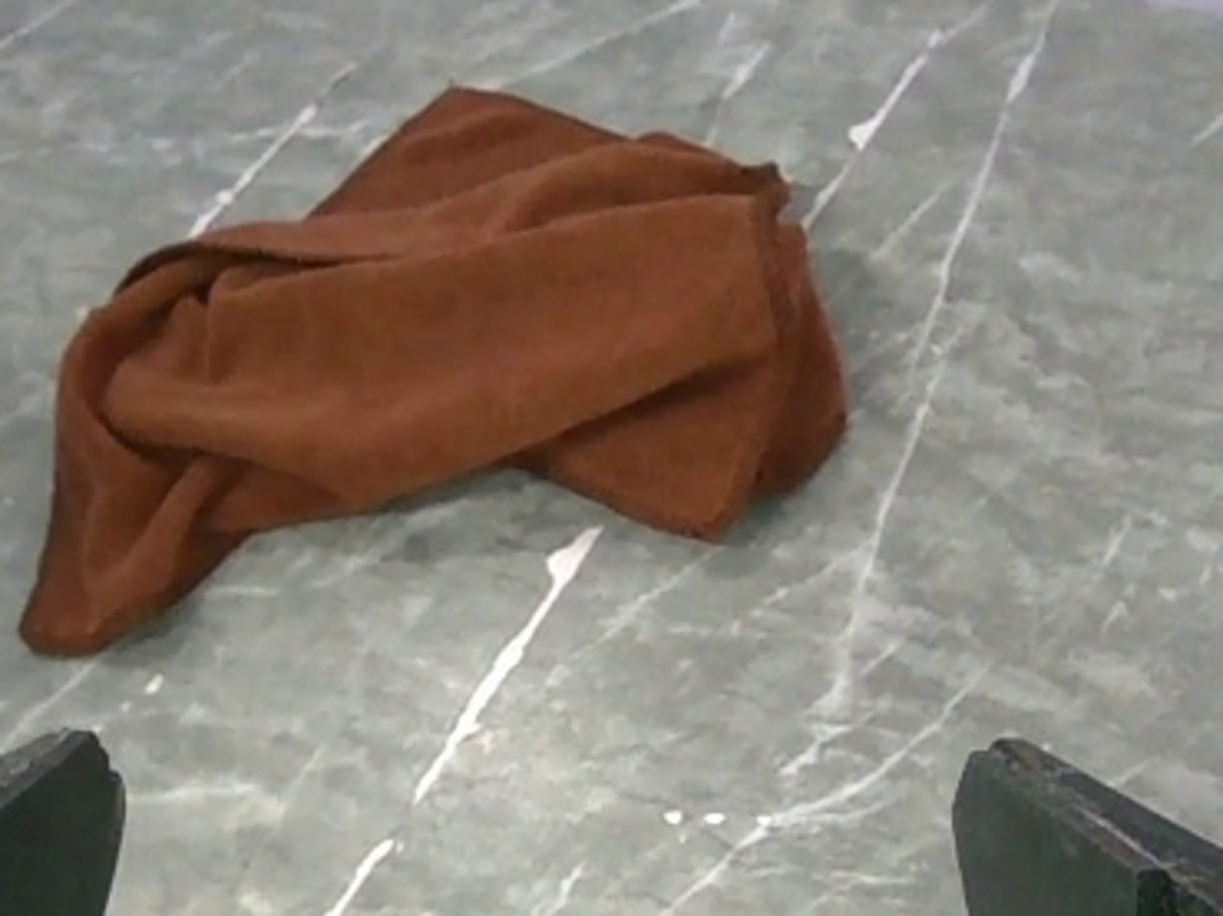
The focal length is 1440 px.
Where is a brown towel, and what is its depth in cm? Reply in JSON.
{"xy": [527, 305], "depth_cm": 43.1}
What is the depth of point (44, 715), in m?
0.451
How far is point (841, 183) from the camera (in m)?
0.491
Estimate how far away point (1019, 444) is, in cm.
41.9
